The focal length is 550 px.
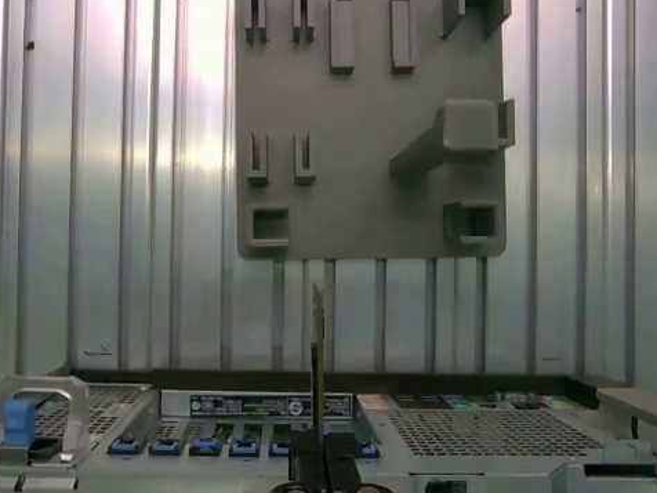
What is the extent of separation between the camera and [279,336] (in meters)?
0.422

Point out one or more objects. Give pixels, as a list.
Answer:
- ram (316,348)

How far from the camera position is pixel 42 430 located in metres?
0.285

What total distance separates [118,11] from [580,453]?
0.434 metres

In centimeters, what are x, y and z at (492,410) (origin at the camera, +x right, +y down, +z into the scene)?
(10.9, 11.0, 37.5)

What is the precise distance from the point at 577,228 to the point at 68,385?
383 mm

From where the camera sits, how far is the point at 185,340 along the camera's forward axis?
41.6 centimetres

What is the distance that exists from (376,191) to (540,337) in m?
0.173

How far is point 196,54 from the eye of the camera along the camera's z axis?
421mm

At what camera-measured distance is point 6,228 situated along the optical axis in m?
0.405

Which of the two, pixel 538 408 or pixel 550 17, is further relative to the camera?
pixel 550 17

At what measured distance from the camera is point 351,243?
0.423 meters

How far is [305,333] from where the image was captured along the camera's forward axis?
42.3 cm

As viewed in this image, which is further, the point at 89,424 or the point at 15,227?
the point at 15,227

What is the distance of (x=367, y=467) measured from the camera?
0.263m

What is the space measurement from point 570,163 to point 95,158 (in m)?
0.373

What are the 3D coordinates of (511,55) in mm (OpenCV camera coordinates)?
(144, -151, 444)

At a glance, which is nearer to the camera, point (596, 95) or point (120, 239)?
point (120, 239)
